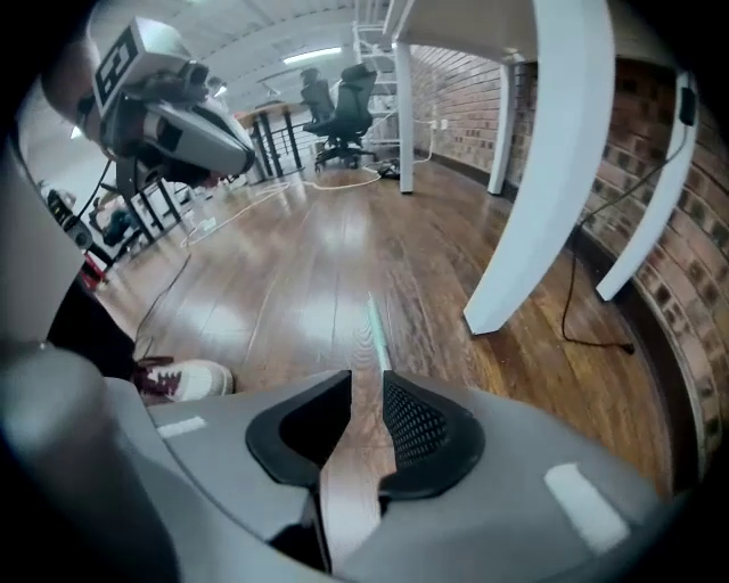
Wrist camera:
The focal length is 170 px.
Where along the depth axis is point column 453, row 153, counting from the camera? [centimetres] Estimated at 110.3 cm.
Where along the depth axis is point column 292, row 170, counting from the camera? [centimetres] Estimated at 179.9 cm.
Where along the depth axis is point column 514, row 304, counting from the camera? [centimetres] Estimated at 19.1 cm.
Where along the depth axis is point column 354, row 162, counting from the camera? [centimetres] Estimated at 136.1 cm.
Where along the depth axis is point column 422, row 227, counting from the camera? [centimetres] Estimated at 52.7 cm.
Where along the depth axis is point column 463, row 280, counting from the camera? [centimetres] Estimated at 35.4 cm.
